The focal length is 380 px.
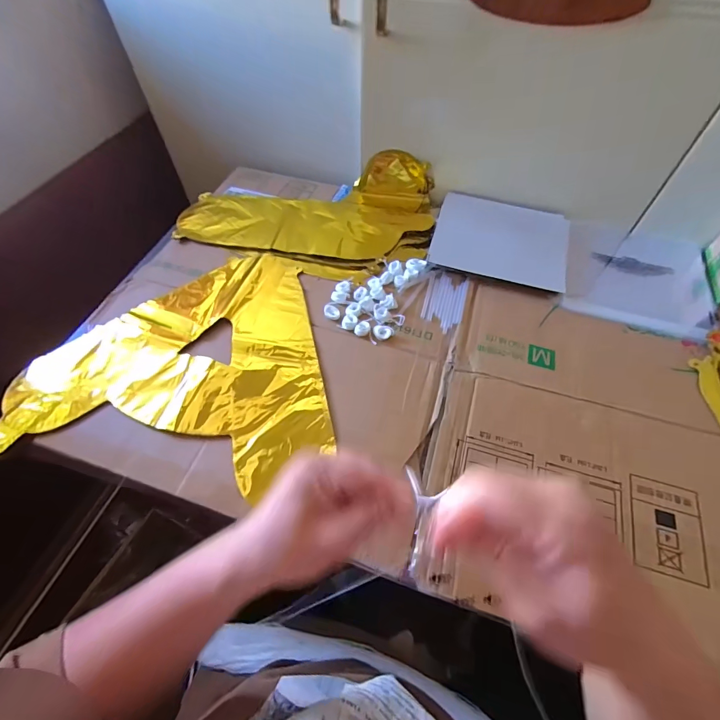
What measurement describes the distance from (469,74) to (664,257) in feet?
1.453

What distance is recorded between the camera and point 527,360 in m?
0.489

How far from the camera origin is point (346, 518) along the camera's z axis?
233 mm

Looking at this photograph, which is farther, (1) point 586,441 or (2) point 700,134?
(2) point 700,134

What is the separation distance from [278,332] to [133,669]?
0.352 meters

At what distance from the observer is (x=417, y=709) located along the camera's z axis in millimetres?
327

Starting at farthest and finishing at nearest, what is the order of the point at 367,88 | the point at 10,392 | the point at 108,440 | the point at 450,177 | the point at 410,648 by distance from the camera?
the point at 450,177 > the point at 367,88 > the point at 410,648 > the point at 10,392 > the point at 108,440

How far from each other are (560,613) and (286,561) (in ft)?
0.476

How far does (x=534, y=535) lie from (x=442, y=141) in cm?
71.2

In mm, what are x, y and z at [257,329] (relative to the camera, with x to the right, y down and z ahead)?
(-136, -41, 508)

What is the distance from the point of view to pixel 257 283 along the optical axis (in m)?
0.554

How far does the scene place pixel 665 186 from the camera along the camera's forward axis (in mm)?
574

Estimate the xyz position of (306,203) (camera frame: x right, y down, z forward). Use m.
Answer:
(-0.094, -0.276, 0.676)

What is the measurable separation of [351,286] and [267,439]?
0.245 metres

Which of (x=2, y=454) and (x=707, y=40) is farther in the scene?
(x=707, y=40)

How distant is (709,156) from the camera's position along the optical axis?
0.710 metres

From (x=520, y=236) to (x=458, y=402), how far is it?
1.026ft

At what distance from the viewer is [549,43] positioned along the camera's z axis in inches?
22.49

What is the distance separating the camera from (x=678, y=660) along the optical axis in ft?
0.614

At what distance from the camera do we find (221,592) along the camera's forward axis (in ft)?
0.769

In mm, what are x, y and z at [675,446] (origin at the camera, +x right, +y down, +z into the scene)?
(349, 96, 424)

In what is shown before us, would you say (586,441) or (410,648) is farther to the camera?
(410,648)

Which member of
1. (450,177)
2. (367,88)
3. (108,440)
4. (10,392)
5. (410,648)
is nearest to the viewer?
(108,440)
